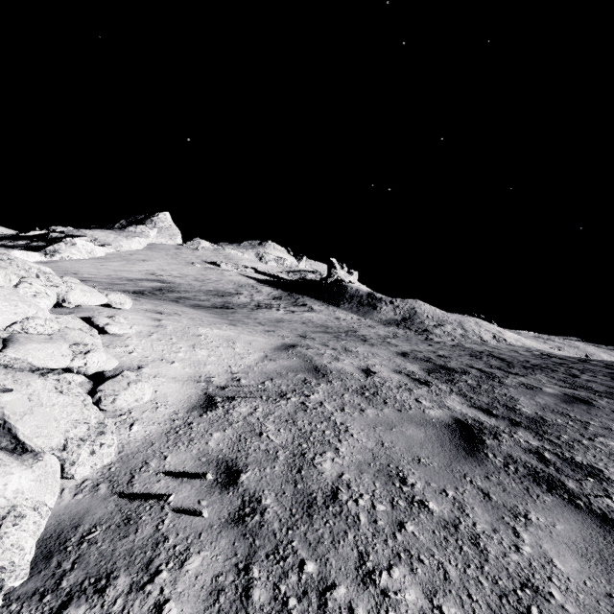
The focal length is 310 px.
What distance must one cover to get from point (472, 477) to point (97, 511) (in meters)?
2.96

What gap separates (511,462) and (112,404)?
3.90 m

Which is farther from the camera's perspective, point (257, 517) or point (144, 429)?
point (144, 429)

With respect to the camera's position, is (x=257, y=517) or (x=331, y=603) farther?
(x=257, y=517)

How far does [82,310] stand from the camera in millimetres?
4914

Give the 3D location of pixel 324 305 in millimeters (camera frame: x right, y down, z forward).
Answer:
(1594, -129, 27578)

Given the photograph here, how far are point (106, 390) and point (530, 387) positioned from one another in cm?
771

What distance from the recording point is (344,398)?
429 cm

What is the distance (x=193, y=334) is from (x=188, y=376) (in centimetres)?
171

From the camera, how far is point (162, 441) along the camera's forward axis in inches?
108

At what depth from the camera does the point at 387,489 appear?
247 centimetres

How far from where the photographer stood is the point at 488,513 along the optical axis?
2.34 metres

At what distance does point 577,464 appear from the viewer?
3.31 meters

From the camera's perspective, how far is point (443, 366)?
7910mm

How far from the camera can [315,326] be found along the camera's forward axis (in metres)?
14.5

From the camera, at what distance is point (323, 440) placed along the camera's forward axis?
3100 millimetres

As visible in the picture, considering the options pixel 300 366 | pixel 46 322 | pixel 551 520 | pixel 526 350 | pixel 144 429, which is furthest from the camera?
pixel 526 350

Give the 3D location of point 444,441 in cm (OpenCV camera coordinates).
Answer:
(152, 149, 339)

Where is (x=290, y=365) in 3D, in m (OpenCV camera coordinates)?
(-0.30, 1.05, 5.57)

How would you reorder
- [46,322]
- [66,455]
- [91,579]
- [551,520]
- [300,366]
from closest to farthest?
[91,579], [66,455], [551,520], [46,322], [300,366]

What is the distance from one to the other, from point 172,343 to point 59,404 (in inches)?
109

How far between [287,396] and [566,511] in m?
2.90

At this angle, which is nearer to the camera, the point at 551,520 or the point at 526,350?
the point at 551,520
